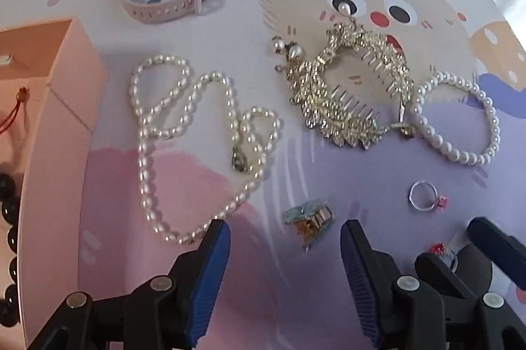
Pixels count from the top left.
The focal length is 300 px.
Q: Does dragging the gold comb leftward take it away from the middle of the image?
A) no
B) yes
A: A
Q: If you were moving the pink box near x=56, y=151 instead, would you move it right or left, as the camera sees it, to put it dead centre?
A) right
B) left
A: A
